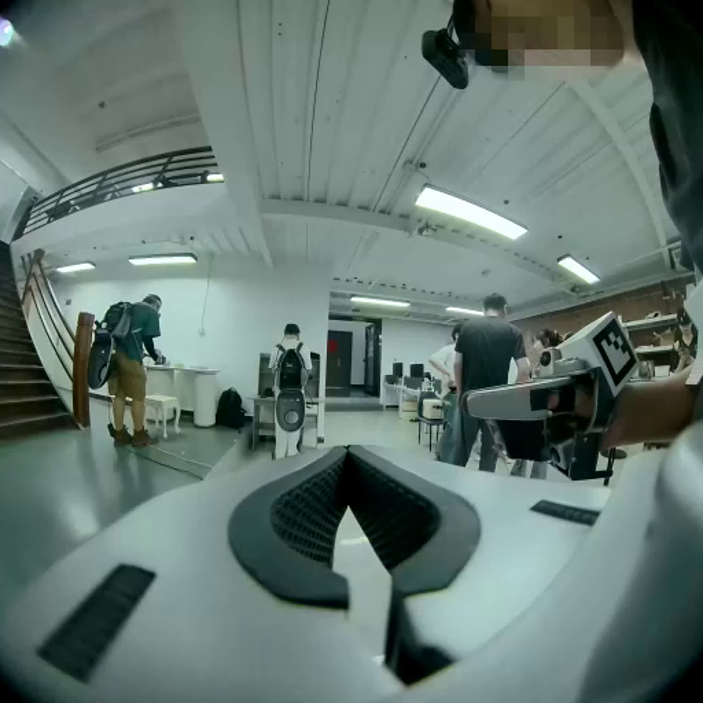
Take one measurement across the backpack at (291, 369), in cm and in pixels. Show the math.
Physical size ≈ 41.6 cm
Opposite edges: (291, 349), (291, 389)
Size in pixels = 389 - 349 = 40 px
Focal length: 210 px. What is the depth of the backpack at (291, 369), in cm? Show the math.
Distance from the camera = focal length * physical size / size in pixels = 210 * 41.6 / 40 = 218.4 cm
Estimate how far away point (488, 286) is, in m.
3.49
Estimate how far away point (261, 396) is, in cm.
276.4
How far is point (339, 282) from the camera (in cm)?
380.1
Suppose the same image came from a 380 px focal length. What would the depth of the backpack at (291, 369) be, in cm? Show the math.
Distance from the camera = focal length * physical size / size in pixels = 380 * 41.6 / 40 = 395.2 cm
